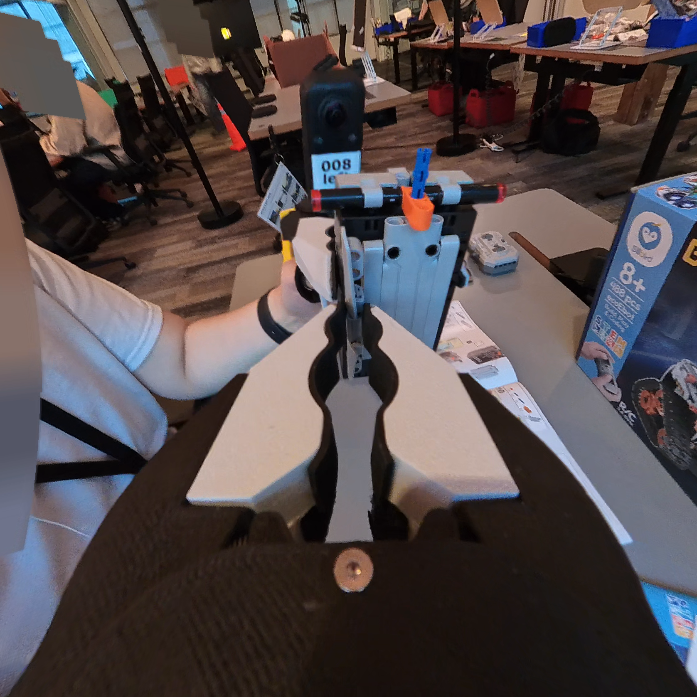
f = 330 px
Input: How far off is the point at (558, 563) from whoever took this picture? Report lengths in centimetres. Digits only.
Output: 5.4
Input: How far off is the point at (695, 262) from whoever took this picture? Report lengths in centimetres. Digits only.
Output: 23.4
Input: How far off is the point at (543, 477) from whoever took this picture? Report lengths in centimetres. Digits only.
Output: 6.7
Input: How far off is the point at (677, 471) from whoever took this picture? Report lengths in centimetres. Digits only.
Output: 30.5
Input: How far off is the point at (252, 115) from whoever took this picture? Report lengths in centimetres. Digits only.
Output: 169.9
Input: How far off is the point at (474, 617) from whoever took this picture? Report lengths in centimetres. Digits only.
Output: 4.6
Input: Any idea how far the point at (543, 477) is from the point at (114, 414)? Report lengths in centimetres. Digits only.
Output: 42.4
